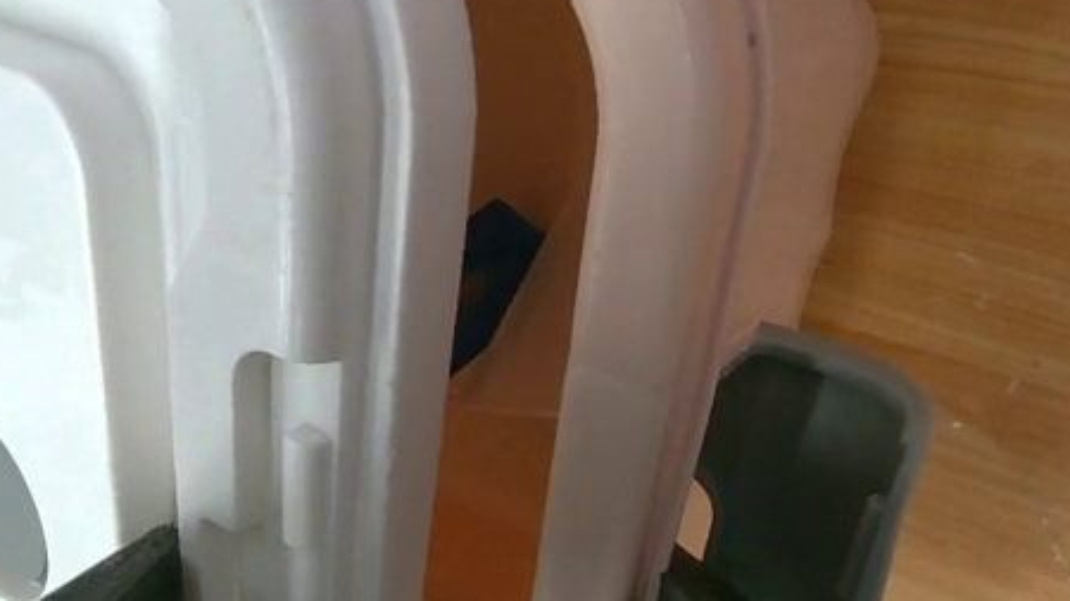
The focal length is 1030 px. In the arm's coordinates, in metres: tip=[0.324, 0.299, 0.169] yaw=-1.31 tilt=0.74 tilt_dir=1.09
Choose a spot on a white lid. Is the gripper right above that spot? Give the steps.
White lid: pixel (8, 117)
Spot straight below the gripper: (408, 548)
Gap right in the picture ~ -0.035 m
Gap up in the picture ~ 0.061 m
Picture right, in the arm's axes = (cos(yaw), sin(yaw)) = (cos(-1.31), sin(-1.31)) = (0.258, -0.966)
Picture up, in the arm's axes = (-sin(yaw), cos(yaw)) = (0.966, 0.258)
Move = gap right * picture right + gap up * picture up = -0.035 * (0.258, -0.966) + 0.061 * (0.966, 0.258) = (0.050, 0.050) m
Target = tip + move = (0.324, 0.299) + (0.050, 0.050) = (0.374, 0.349) m
Distance to move = sqrt(0.050**2 + 0.050**2) = 0.071 m
Lined up (within 0.02 m)? 0.071 >= 0.02, so no
